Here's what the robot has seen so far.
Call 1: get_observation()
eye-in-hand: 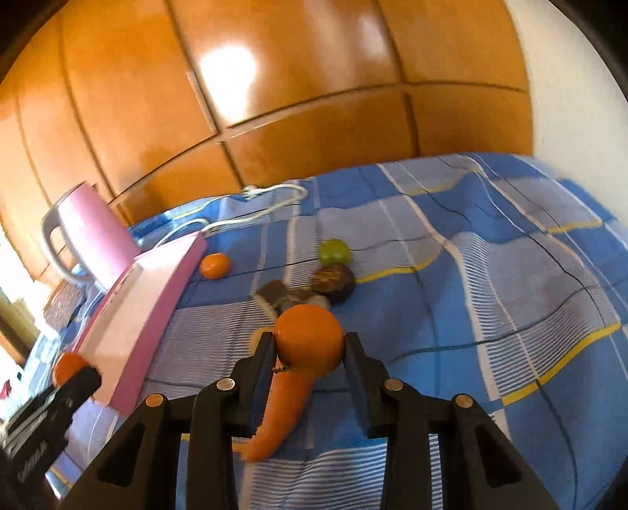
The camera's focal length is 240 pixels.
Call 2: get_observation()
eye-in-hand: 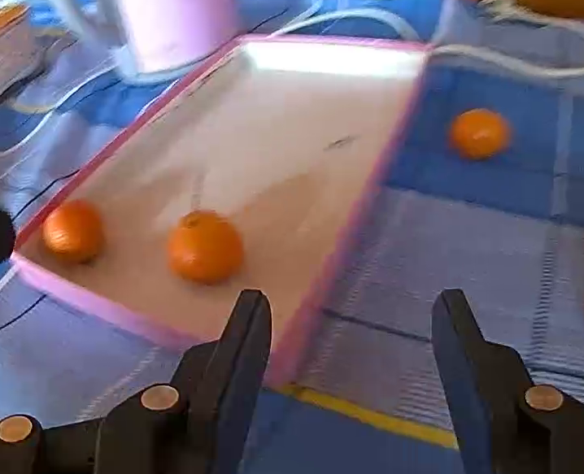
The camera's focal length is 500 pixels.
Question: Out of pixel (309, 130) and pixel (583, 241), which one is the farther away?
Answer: pixel (309, 130)

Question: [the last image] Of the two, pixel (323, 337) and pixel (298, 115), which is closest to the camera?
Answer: pixel (323, 337)

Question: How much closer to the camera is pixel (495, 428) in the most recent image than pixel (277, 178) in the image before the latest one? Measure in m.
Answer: 0.413 metres

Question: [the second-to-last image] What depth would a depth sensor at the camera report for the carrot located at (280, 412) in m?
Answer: approx. 0.130 metres

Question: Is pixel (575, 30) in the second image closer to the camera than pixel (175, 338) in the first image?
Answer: no

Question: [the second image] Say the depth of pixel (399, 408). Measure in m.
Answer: approx. 0.203 metres

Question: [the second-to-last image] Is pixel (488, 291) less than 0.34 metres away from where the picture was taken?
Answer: yes

